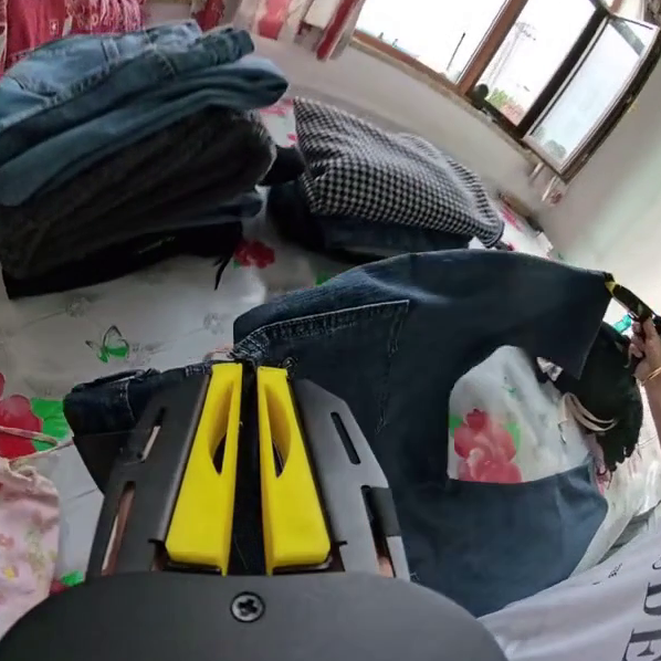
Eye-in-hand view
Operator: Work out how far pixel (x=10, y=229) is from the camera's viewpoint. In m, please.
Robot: About 0.214 metres.
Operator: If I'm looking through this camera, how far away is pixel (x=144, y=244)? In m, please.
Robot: About 0.425 metres.
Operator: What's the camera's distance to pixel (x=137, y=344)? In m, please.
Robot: About 0.370 metres.
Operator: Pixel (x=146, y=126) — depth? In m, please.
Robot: About 0.238 metres.
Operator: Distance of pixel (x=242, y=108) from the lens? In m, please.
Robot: About 0.283 metres.
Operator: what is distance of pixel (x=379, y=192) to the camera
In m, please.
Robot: About 0.518 metres.
